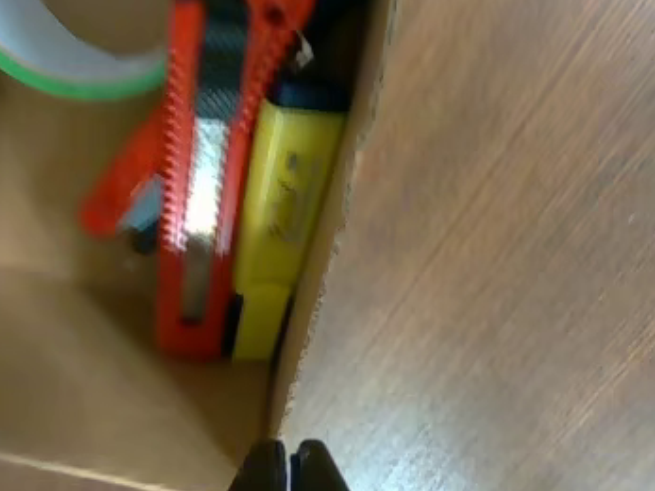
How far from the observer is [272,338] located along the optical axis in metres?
0.225

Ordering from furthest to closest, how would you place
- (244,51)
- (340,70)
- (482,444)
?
(482,444)
(340,70)
(244,51)

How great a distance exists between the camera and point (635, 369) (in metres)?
0.269

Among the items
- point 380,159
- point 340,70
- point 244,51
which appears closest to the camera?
point 244,51

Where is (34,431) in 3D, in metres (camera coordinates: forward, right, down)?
(0.187, -0.092, 0.059)

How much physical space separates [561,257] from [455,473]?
0.382 feet

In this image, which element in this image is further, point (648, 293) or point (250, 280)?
point (648, 293)

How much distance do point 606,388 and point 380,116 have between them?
157 mm

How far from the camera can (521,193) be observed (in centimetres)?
24.0

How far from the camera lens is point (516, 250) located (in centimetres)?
24.9

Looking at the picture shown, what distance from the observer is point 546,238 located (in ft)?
0.811

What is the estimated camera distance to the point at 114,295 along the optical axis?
0.254 metres

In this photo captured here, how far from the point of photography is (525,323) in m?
0.262

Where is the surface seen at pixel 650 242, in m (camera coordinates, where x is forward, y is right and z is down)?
(0.247, 0.127, -0.001)

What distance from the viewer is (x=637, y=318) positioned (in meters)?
0.259

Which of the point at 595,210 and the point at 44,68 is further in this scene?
the point at 595,210

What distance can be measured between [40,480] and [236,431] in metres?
0.163

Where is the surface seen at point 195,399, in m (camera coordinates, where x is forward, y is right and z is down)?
(0.214, -0.047, 0.054)

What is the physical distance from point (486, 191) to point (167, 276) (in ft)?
0.409

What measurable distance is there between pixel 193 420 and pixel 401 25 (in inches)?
6.09

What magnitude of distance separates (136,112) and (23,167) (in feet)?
0.175

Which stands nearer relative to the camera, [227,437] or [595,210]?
[227,437]

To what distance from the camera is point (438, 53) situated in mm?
222
